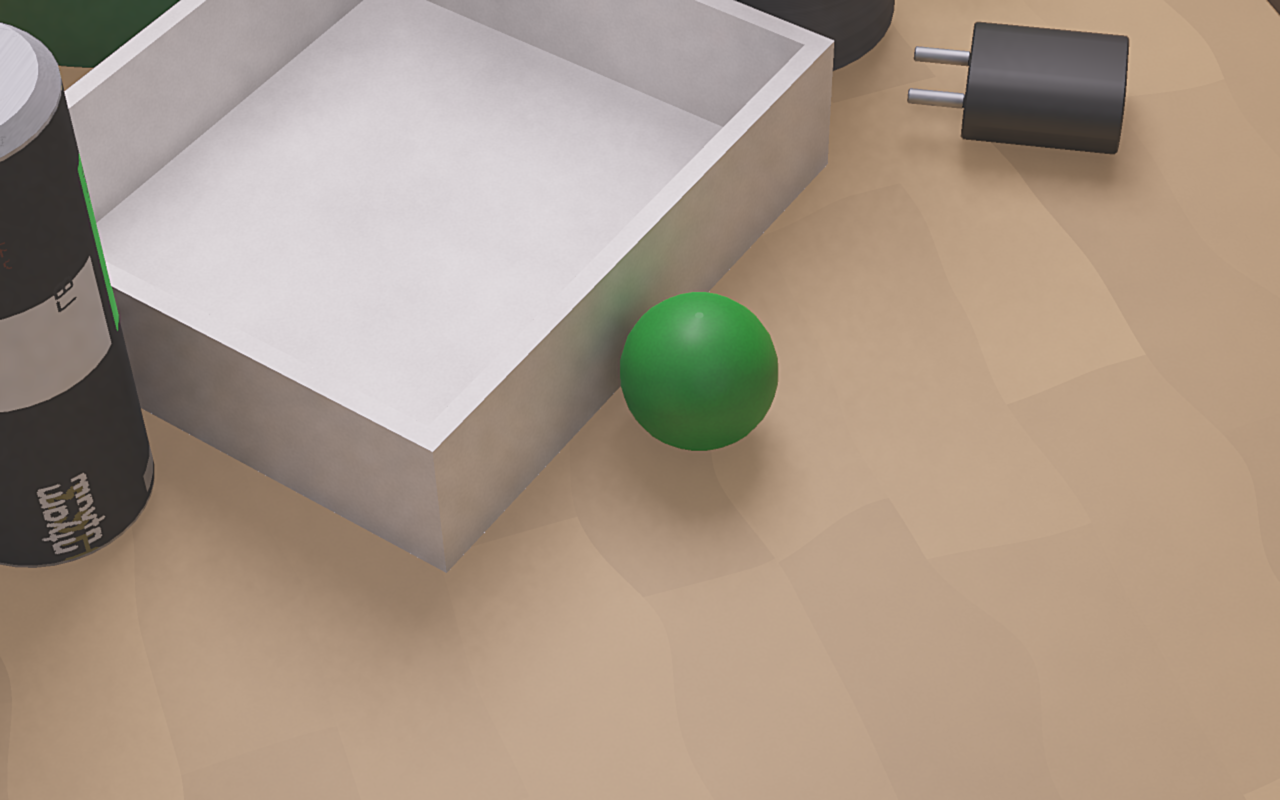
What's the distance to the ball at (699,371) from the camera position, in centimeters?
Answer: 60.0 cm
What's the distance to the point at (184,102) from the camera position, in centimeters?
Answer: 69.7 cm
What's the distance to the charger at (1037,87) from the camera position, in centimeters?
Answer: 68.9 cm
